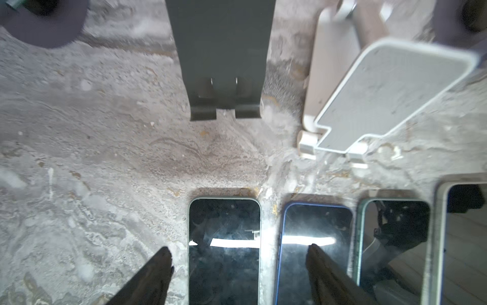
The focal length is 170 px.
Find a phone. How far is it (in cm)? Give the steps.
Pixel: (224, 240)
Opposite edges: (188, 251), (259, 251)
Span in the image = 259 - 188 = 71 px
True span ~ 7.0 cm
Depth = focal length * true span / span in the image = 170 * 7.0 / 71 = 16.8 cm
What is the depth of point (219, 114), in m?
0.170
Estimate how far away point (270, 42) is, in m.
0.168
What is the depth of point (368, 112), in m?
0.128
